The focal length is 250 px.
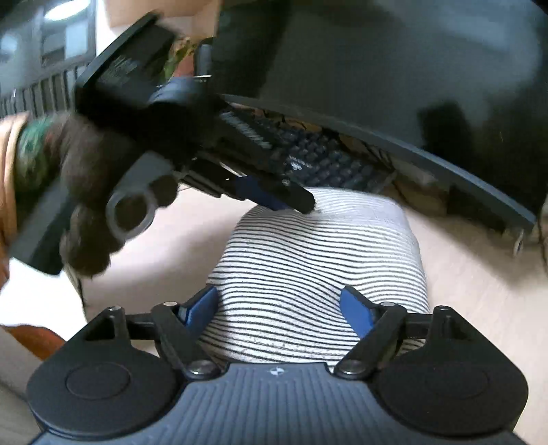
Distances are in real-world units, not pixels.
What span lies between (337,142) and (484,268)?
0.282 m

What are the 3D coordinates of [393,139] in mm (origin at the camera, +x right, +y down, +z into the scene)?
(125, -105, 246)

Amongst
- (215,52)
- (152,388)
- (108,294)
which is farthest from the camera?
(215,52)

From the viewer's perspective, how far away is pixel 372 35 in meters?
0.215

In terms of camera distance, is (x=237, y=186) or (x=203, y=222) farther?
(x=203, y=222)

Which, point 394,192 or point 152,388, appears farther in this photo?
point 394,192

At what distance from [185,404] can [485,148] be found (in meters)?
0.262

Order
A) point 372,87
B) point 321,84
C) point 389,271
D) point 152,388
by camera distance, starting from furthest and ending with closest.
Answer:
point 321,84 → point 372,87 → point 389,271 → point 152,388

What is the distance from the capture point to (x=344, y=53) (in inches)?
10.06

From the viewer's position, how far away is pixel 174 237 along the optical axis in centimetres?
26.7

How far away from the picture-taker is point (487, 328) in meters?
0.182

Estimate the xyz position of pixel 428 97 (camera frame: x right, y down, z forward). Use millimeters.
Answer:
(149, -136, 195)

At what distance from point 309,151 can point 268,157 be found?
0.234 metres

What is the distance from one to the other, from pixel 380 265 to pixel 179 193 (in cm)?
28.9

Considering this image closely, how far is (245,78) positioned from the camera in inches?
17.23

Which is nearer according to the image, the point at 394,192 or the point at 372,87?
the point at 372,87

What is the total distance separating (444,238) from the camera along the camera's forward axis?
11.75 inches

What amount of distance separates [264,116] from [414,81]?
1.075ft

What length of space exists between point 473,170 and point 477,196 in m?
0.024

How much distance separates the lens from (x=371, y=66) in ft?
0.766

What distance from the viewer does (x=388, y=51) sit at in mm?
209

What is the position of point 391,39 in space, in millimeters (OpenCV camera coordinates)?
(124, -214, 199)

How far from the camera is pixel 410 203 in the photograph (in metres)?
0.358
